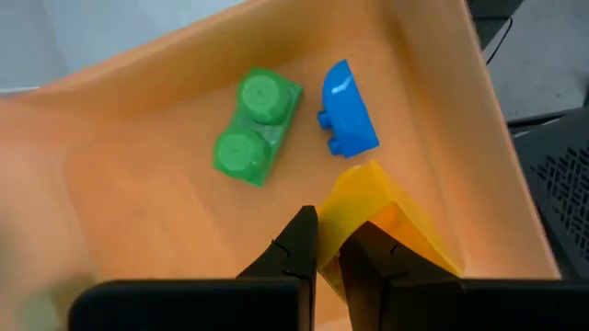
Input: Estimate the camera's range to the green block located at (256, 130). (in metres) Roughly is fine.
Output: Approx. 0.16 m
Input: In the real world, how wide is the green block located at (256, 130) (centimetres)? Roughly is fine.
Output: Approx. 3 cm
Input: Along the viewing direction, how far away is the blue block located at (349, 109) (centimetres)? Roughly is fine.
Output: Approx. 15 cm
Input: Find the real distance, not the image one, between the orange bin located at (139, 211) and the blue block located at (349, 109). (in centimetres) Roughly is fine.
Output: Approx. 15 cm
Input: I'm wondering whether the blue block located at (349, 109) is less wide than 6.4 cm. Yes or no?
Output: Yes
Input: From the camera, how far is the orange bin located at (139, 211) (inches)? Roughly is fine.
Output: Approx. 8 in
